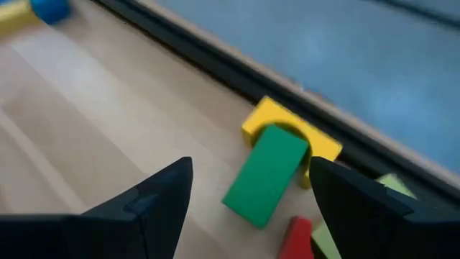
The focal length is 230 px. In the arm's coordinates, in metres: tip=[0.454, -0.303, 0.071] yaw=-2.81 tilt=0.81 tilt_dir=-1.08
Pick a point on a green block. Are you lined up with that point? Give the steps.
Green block: at (256, 191)
Spot straight below the gripper: (256, 183)
Error right in the picture ≈ 0.001 m
Error up in the picture ≈ -0.004 m
Picture right, in the arm's axes = (cos(yaw), sin(yaw)) = (cos(-2.81), sin(-2.81)) = (-0.946, -0.326)
Picture up, in the arm's axes = (-sin(yaw), cos(yaw)) = (0.326, -0.946)
Move = error right · picture right + error up · picture up = 0.001 · (-0.946, -0.326) + (-0.004) · (0.326, -0.946) = (-0.002, 0.003) m
New position = tip + move = (0.454, -0.303) + (-0.002, 0.003) = (0.452, -0.300) m
Distance to move = √((-0.002)² + 0.003²) = 0.004 m
Lined up (within 0.02 m)? 0.004 < 0.02, so yes
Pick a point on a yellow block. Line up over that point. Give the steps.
Yellow block: at (270, 114)
Spot straight below the gripper: (256, 183)
Error right in the picture ≈ 0.012 m
Error up in the picture ≈ 0.048 m
Picture right, in the arm's axes = (cos(yaw), sin(yaw)) = (cos(-2.81), sin(-2.81)) = (-0.946, -0.326)
Picture up, in the arm's axes = (-sin(yaw), cos(yaw)) = (0.326, -0.946)
Move = error right · picture right + error up · picture up = 0.012 · (-0.946, -0.326) + 0.048 · (0.326, -0.946) = (0.004, -0.049) m
New position = tip + move = (0.454, -0.303) + (0.004, -0.049) = (0.458, -0.352) m
Distance to move = √(0.004² + (-0.049)²) = 0.049 m
Lined up to begin with (within 0.02 m)? 0.049 ≥ 0.02, so no
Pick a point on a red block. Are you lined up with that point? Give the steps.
Red block: at (296, 247)
Spot straight below the gripper: (256, 183)
Error right in the picture ≈ 0.021 m
Error up in the picture ≈ -0.036 m
Picture right, in the arm's axes = (cos(yaw), sin(yaw)) = (cos(-2.81), sin(-2.81)) = (-0.946, -0.326)
Picture up, in the arm's axes = (-sin(yaw), cos(yaw)) = (0.326, -0.946)
Move = error right · picture right + error up · picture up = 0.021 · (-0.946, -0.326) + (-0.036) · (0.326, -0.946) = (-0.032, 0.027) m
New position = tip + move = (0.454, -0.303) + (-0.032, 0.027) = (0.422, -0.276) m
Distance to move = √((-0.032)² + 0.027²) = 0.042 m
Lined up (within 0.02 m)? 0.042 ≥ 0.02, so no
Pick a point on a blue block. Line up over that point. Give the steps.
Blue block: at (47, 11)
Spot straight below the gripper: (256, 183)
Error right in the picture ≈ -0.214 m
Error up in the picture ≈ 0.186 m
Picture right, in the arm's axes = (cos(yaw), sin(yaw)) = (cos(-2.81), sin(-2.81)) = (-0.946, -0.326)
Picture up, in the arm's axes = (-sin(yaw), cos(yaw)) = (0.326, -0.946)
Move = error right · picture right + error up · picture up = -0.214 · (-0.946, -0.326) + 0.186 · (0.326, -0.946) = (0.263, -0.106) m
New position = tip + move = (0.454, -0.303) + (0.263, -0.106) = (0.717, -0.409) m
Distance to move = √(0.263² + (-0.106)²) = 0.284 m
Lined up to begin with (within 0.02 m)? 0.284 ≥ 0.02, so no
